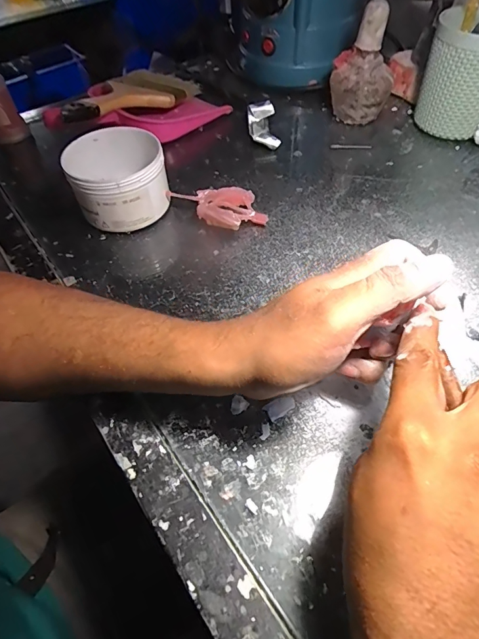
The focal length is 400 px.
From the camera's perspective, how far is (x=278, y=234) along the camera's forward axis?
385mm

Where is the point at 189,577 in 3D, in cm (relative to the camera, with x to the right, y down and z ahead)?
(-2.8, 14.4, 22.2)

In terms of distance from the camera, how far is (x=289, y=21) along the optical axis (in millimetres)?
499

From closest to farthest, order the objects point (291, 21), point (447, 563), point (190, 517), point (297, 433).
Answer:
point (447, 563)
point (190, 517)
point (297, 433)
point (291, 21)

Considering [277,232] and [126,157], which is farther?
[126,157]

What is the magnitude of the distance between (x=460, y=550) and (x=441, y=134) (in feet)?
1.554

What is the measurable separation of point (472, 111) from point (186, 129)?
0.332 meters

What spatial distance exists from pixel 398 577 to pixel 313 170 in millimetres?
396

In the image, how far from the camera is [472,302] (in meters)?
0.328

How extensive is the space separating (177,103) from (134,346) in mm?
418

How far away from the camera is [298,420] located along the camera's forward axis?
272 millimetres

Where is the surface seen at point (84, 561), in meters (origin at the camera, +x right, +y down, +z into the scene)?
(-0.177, 0.277, 0.456)

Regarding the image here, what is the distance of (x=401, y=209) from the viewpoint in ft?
1.316

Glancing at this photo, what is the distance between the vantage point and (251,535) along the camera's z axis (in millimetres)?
233

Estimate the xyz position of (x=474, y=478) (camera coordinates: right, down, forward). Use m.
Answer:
(0.085, 0.058, 0.145)

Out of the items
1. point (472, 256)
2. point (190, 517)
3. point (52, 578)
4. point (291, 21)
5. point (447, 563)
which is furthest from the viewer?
point (291, 21)

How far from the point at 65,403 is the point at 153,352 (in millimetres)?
838

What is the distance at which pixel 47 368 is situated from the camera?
24.5 centimetres

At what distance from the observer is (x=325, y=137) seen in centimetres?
49.0

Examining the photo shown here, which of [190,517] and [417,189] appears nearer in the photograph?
[190,517]

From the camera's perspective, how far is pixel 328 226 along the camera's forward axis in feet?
1.280

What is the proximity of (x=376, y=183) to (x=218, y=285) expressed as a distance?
0.219 metres

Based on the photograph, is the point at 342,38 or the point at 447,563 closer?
the point at 447,563
